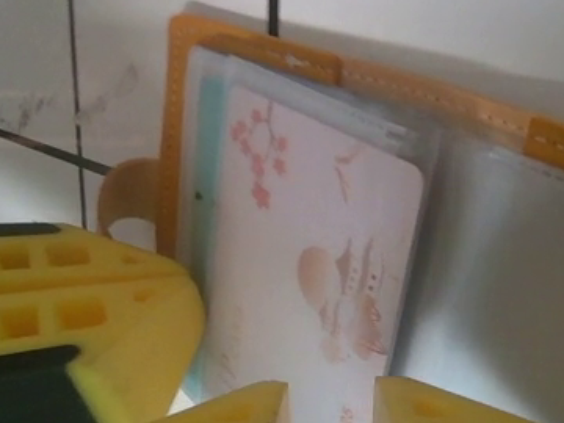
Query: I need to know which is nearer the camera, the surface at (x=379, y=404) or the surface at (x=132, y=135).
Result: The surface at (x=379, y=404)
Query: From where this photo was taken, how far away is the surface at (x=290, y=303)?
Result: 5.0 in
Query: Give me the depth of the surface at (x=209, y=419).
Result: 3.1 in
